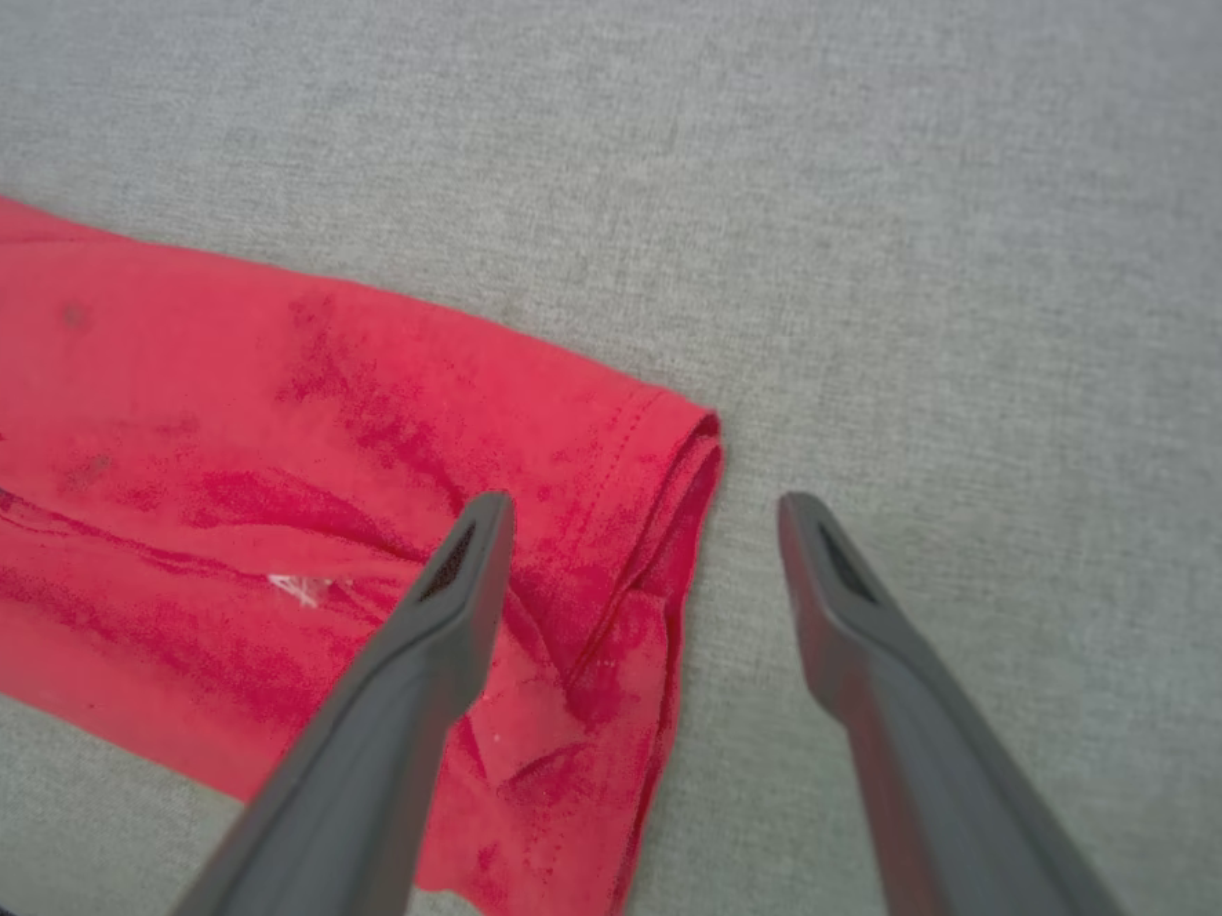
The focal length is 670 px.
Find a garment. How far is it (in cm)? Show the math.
Position in the image: (173, 399)
Edge pixels: (126, 748), (264, 267)
Apparent size = √((264 − 126)² + (748 − 267)²) = 500 px
True size ≈ 13.3 cm
Depth = focal length × true size / apparent size = 670 × 13.3 / 500 = 17.8 cm
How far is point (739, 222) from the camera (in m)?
0.175
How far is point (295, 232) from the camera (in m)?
0.196
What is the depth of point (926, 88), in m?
0.178
